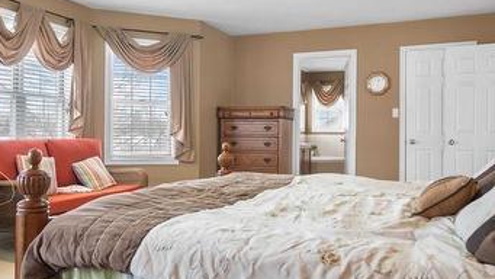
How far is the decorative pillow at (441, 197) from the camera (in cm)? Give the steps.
Edge pixels: (415, 201), (477, 192)
Actual span ≈ 25.3 cm
Span in the image = √((477 − 415)² + (201 − 192)²) = 63 px
Focal length ≈ 410 px
Depth = focal length × actual span / span in the image = 410 × 25.3 / 63 = 164.7 cm
